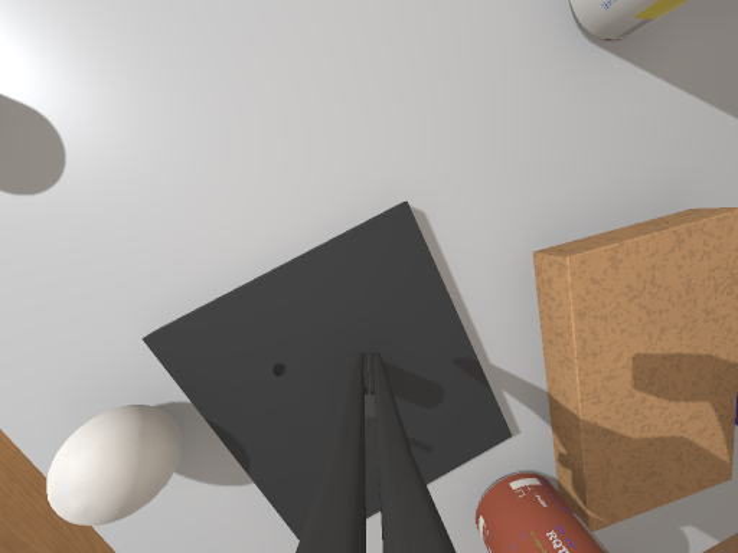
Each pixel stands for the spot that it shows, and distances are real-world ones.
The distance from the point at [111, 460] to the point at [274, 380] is 8.2cm.
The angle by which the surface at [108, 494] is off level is 23 deg.
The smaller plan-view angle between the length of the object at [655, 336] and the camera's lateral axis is 76 deg.
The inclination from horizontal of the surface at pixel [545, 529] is 90 deg.
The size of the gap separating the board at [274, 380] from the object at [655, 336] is 4.1cm.
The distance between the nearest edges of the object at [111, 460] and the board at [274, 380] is 1.3cm.
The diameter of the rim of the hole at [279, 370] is 0.9cm.
